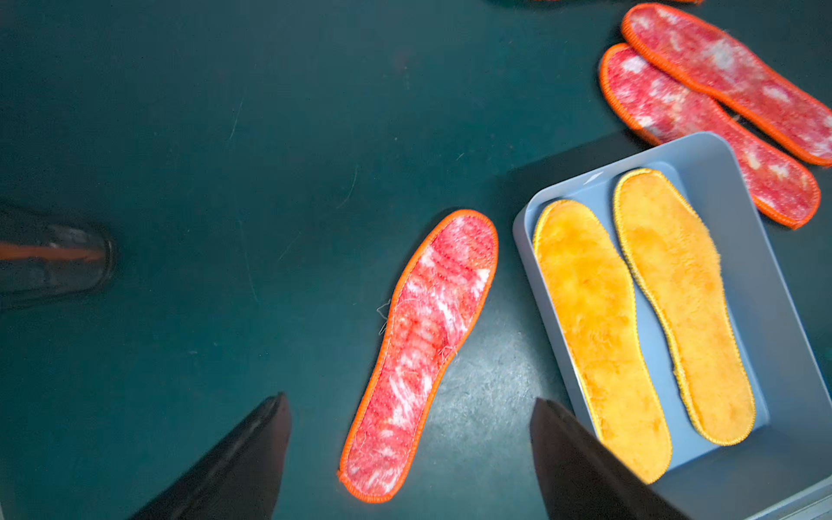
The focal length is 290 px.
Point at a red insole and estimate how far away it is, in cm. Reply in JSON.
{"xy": [446, 278], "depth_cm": 24.9}
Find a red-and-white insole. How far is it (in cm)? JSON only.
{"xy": [657, 105], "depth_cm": 27.2}
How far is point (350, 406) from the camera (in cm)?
24.6
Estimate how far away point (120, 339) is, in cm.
23.9
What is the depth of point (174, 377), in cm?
23.9
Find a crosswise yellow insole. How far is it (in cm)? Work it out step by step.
Pixel: (587, 278)
Edge pixels: (570, 353), (637, 330)
Span in the image = √((637 - 570)² + (353 - 330)²) = 71 px
True span ≈ 6.0 cm
Distance from the camera = focal length × true span / span in the image = 290 × 6.0 / 71 = 24.5 cm
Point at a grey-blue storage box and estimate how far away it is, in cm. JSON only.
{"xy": [738, 481], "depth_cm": 23.6}
